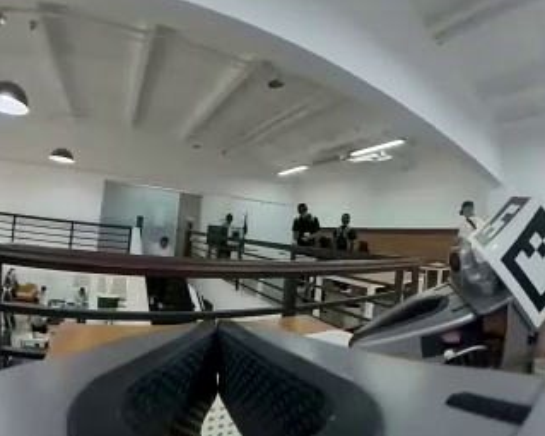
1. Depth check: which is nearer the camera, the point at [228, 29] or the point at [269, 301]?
The point at [228, 29].
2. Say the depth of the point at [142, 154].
5.94m.
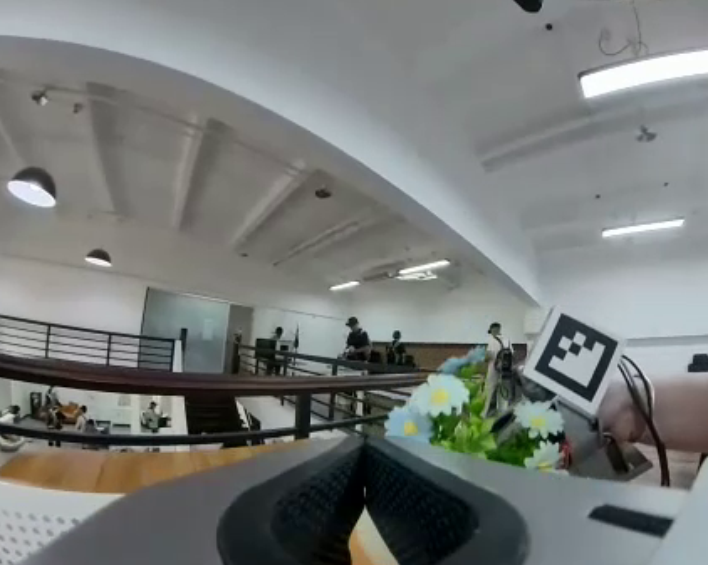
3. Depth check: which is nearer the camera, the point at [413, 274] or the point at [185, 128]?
The point at [185, 128].
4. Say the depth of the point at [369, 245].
5.74m.
